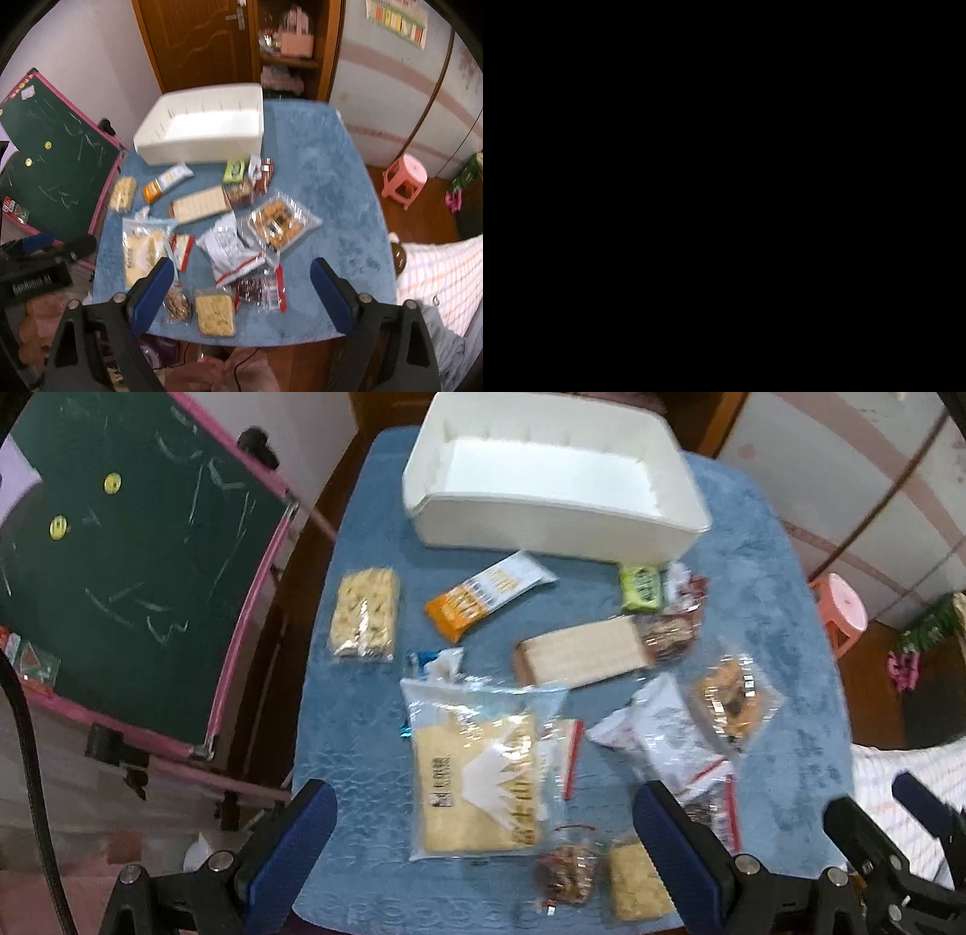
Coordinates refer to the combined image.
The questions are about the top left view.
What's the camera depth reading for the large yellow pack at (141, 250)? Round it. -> From the lens, the large yellow pack at (141, 250) is about 32cm away.
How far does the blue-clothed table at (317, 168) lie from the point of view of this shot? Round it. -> The blue-clothed table at (317, 168) lies at roughly 46cm from the camera.
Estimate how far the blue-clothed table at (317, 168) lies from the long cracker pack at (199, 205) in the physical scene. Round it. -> The distance from the long cracker pack at (199, 205) to the blue-clothed table at (317, 168) is 32cm.
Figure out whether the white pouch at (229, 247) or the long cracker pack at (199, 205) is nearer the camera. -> Of the long cracker pack at (199, 205) and the white pouch at (229, 247), nearest the camera position is the white pouch.
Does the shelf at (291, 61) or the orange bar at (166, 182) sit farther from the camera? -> Of the shelf at (291, 61) and the orange bar at (166, 182), the camera is farther from the shelf.
